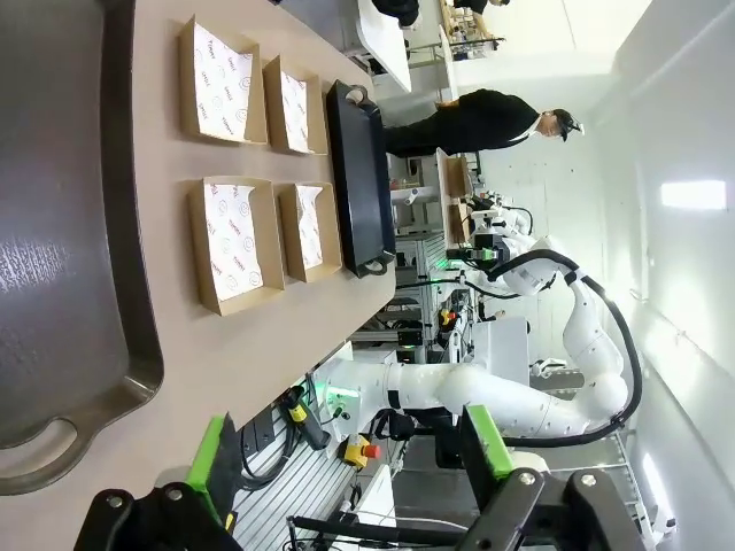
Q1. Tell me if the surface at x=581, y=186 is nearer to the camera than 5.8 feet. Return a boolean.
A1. false

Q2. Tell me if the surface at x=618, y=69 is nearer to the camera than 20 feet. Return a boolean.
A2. true

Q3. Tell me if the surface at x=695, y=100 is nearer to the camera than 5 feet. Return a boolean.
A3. false

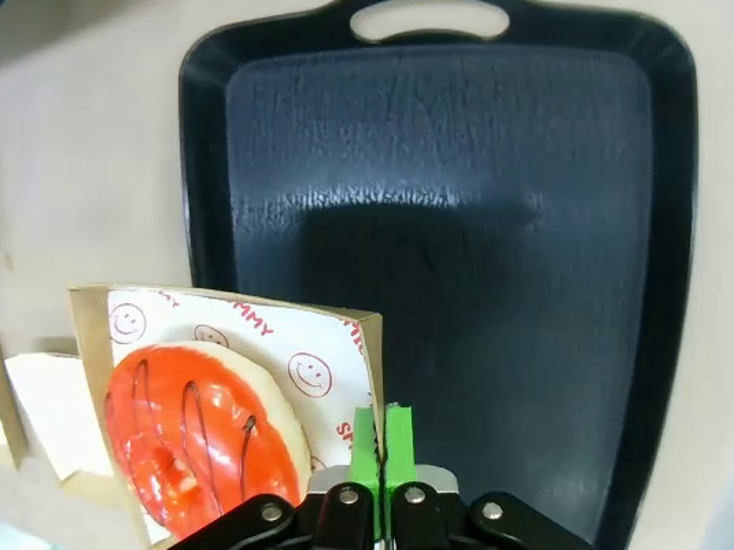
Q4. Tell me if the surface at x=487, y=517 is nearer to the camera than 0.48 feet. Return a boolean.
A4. true

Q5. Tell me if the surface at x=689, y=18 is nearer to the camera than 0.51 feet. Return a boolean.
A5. false

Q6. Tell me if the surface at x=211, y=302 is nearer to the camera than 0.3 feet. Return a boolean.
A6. false

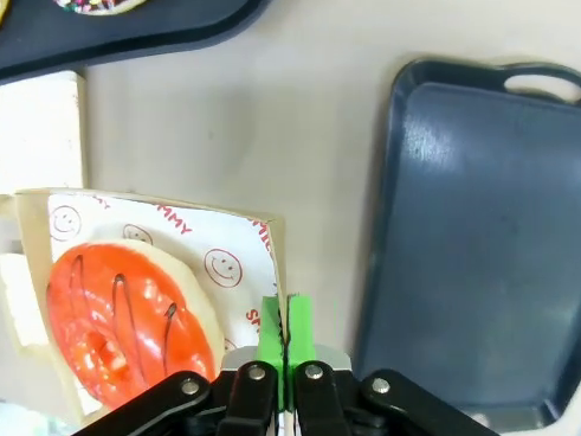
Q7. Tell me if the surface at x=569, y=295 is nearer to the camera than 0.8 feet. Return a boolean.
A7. false

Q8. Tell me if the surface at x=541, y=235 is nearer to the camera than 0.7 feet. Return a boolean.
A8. false

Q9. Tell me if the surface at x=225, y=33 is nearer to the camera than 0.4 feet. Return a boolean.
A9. false

